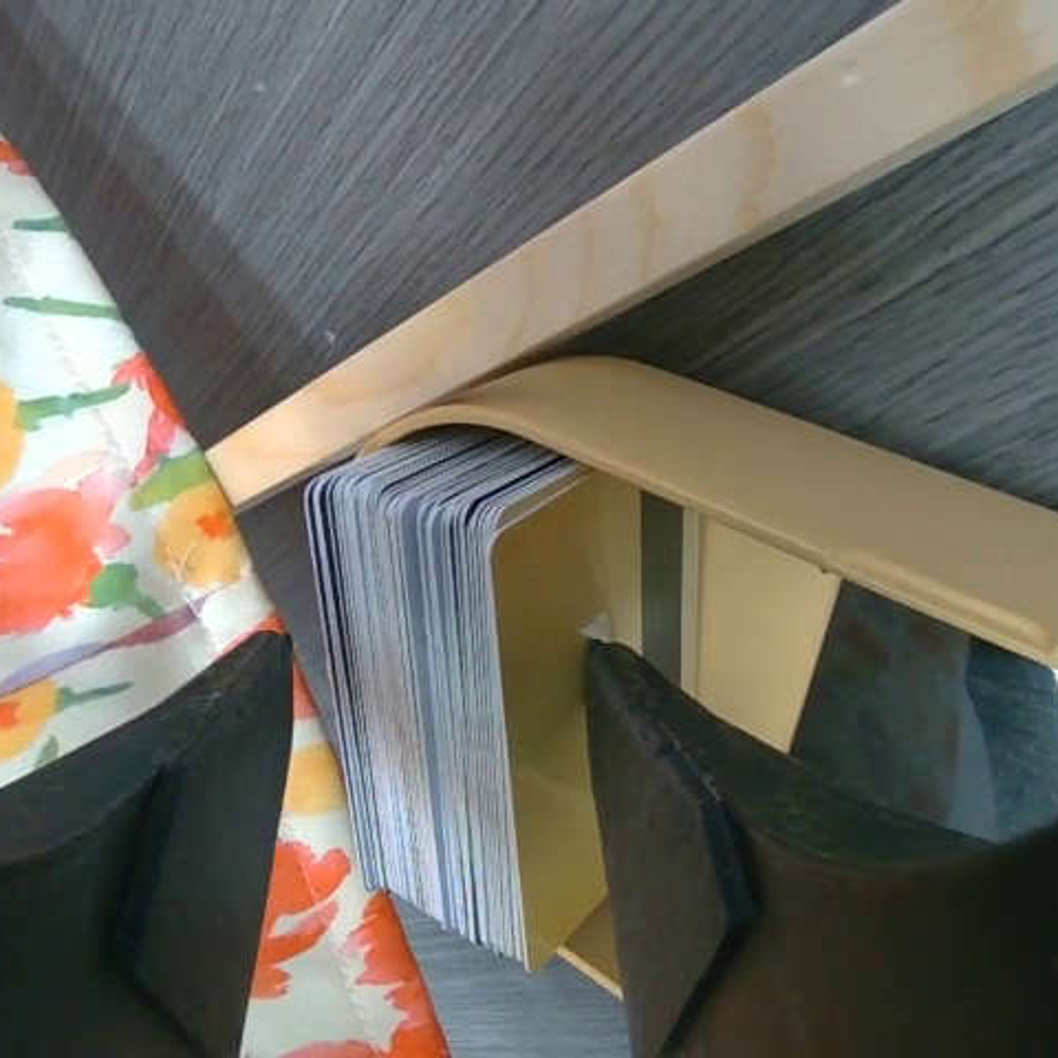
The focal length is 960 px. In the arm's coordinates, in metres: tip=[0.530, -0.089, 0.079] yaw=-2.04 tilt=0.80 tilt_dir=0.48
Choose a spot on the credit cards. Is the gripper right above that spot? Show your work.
Credit cards: at (435, 682)
Spot straight below the gripper: (436, 648)
Gap right in the image ≈ 0.000 m
Gap up in the image ≈ -0.005 m
Image right, in the arm's axes = (cos(yaw), sin(yaw)) = (cos(-2.04), sin(-2.04)) = (-0.452, -0.892)
Image up, in the arm's axes = (-sin(yaw), cos(yaw)) = (0.892, -0.452)
Move = gap right * image right + gap up * image up = 0.000 * (-0.452, -0.892) + (-0.005) * (0.892, -0.452) = (-0.004, 0.002) m
Target = tip + move = (0.530, -0.089) + (-0.004, 0.002) = (0.526, -0.087) m
Length of the move = sqrt((-0.004)^2 + 0.002^2) = 0.004 m
Lined up (within 0.02 m)? 0.004 < 0.02, so yes
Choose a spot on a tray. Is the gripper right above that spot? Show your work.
Tray: at (951, 552)
Spot straight below the gripper: (436, 648)
Gap right in the image ≈ 0.063 m
Gap up in the image ≈ 0.026 m
Image right, in the arm's axes = (cos(yaw), sin(yaw)) = (cos(-2.04), sin(-2.04)) = (-0.452, -0.892)
Image up, in the arm's axes = (-sin(yaw), cos(yaw)) = (0.892, -0.452)
Move = gap right * image right + gap up * image up = 0.063 * (-0.452, -0.892) + 0.026 * (0.892, -0.452) = (-0.005, -0.068) m
Target = tip + move = (0.530, -0.089) + (-0.005, -0.068) = (0.525, -0.157) m
Length of the move = sqrt((-0.005)^2 + (-0.068)^2) = 0.068 m
Lined up (within 0.02 m)? 0.068 >= 0.02, so no
